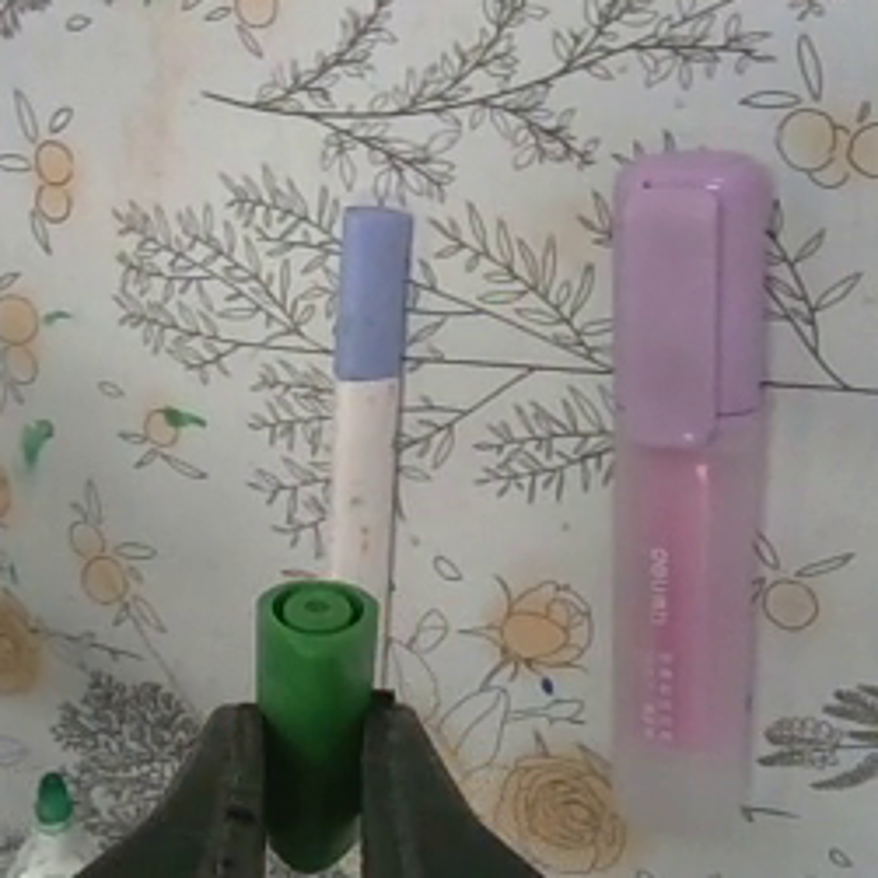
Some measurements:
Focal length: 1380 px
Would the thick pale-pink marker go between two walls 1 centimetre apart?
no
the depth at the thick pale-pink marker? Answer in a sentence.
The depth is 20.6 centimetres.
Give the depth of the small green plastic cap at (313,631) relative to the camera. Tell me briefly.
Looks like 13.3 centimetres.
